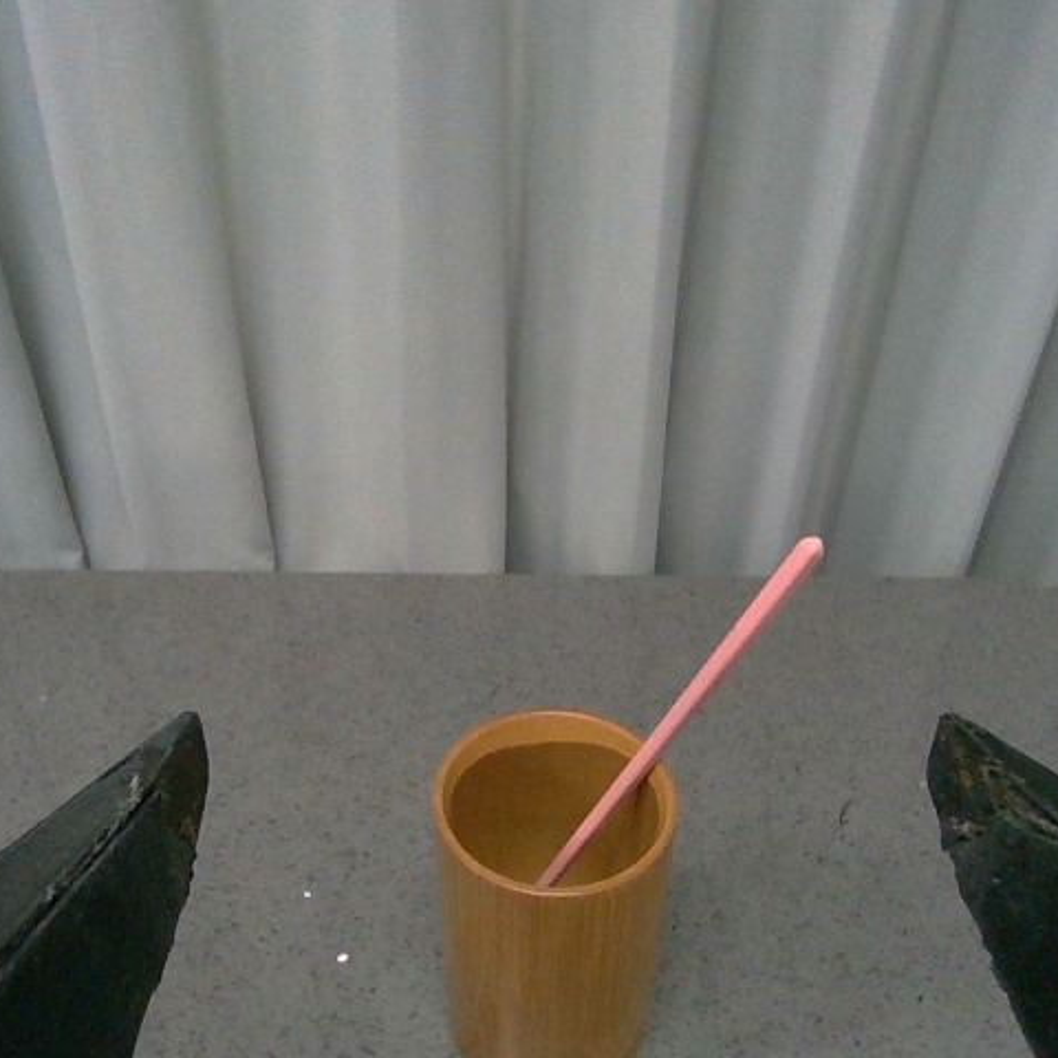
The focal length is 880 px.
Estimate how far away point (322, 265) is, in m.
0.550
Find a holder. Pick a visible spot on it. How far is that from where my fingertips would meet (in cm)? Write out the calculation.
Where the fingertips would meet: at (547, 736), depth ≈ 10.0 cm
Holder: at (549, 940), depth ≈ 27.7 cm
Ahead = object depth - fingertip depth = 27.7 - 10.0 = 17.7 cm
Right of the fingertips ≈ 1.5 cm
Down from the fingertips ≈ 10.5 cm
Straight-line distance = √(ahead² + right² + down²) = √(17.7² + 1.5² + 10.5²) = 20.6 cm
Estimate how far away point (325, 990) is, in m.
0.368
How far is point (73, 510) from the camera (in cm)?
63.8
